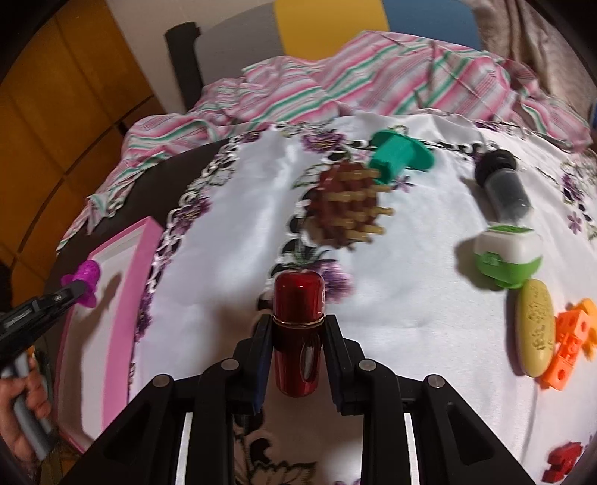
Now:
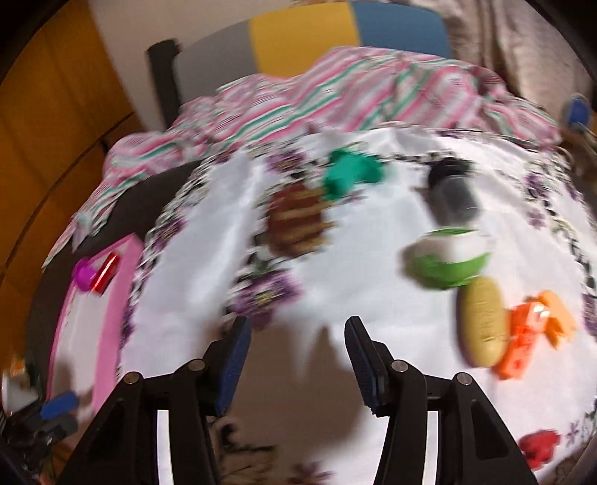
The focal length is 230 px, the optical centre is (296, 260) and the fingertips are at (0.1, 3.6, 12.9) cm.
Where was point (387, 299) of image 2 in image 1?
[443, 299]
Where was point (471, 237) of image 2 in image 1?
[532, 237]
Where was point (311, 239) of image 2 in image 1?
[362, 227]
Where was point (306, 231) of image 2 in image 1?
[358, 216]
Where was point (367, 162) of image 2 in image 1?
[417, 147]
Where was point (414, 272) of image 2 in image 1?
[470, 270]
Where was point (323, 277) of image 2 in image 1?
[374, 270]
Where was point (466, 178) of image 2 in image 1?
[517, 173]
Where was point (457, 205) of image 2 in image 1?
[509, 201]
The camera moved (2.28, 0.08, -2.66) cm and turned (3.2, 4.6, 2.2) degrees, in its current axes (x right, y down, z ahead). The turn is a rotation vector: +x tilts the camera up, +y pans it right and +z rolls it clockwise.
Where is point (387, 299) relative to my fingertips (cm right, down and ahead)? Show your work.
Same point in image 1: (443, 299)
Lens distortion: too large to triangulate
Depth by eye ~ 17.2 cm
Right of the camera ~ 7.3 cm
Down from the camera ~ 3.1 cm
From the fingertips = (right, down, depth) - fingertips = (7.3, 3.1, 17.2) - (0.1, 3.6, 12.9) = (7.2, -0.5, 4.3) cm
Between the fingers? no
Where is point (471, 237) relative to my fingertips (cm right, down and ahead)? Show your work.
Same point in image 1: (532, 237)
Lens distortion: too large to triangulate
Depth by eye ~ 13.6 cm
Right of the camera ~ 13.2 cm
Down from the camera ~ -1.8 cm
From the fingertips = (right, down, depth) - fingertips = (13.2, -1.8, 13.6) - (0.1, 3.6, 12.9) = (13.1, -5.4, 0.7) cm
Between the fingers? no
